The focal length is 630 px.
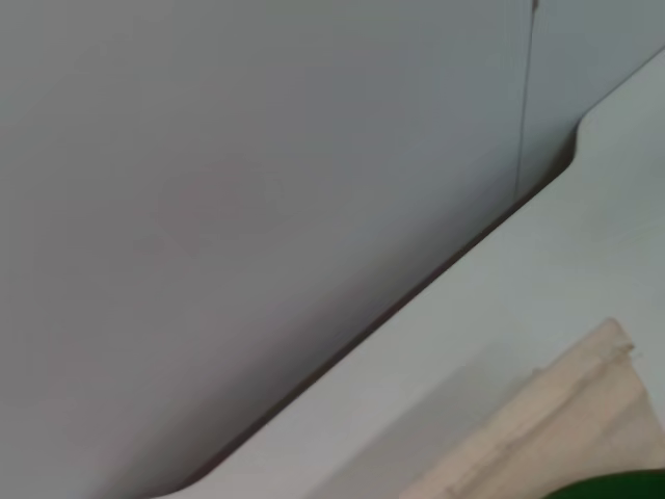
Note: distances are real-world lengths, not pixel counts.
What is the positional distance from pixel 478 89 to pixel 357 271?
0.395 feet

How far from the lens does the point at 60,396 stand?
26.4 cm

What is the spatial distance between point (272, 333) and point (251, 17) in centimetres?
17.0

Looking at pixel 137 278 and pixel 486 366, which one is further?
pixel 486 366

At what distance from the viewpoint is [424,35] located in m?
0.29

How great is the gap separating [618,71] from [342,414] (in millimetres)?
319

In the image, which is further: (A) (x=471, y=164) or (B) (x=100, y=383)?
(A) (x=471, y=164)

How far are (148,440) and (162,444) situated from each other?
0.47 inches

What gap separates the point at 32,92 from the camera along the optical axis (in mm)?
189

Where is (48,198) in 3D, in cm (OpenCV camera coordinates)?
(-9.1, -1.8, 21.1)

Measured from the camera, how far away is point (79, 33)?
18.9 centimetres

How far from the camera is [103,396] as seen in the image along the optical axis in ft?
0.92

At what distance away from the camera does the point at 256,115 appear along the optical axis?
25.2cm

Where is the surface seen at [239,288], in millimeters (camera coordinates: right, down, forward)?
(-41, 17, 302)

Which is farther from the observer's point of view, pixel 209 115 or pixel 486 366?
pixel 486 366

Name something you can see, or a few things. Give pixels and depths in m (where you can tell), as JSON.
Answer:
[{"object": "handle", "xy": [618, 489]}, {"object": "bag", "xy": [582, 416], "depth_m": 0.251}]

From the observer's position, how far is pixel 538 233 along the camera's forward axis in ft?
1.27

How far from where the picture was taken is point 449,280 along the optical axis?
1.225 feet
